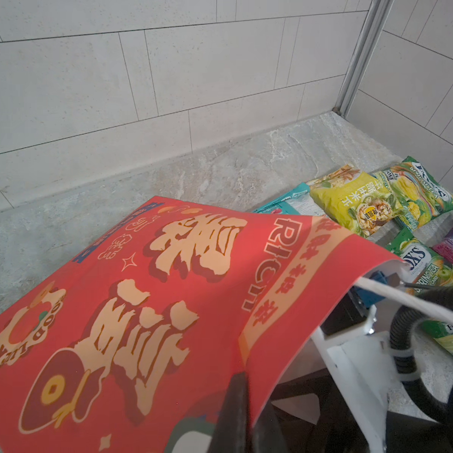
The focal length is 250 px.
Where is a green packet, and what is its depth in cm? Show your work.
Position in the image: (426, 200)
Edges: (403, 161), (431, 218)
Apparent span = sqrt((431 - 403)^2 + (218 - 161)^2) = 64 px
Actual span ≈ 12.7 cm
Depth = focal length * actual span / apparent span = 250 * 12.7 / 64 = 49.6 cm
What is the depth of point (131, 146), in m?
0.470
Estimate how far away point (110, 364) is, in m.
0.150
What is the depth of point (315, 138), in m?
0.583
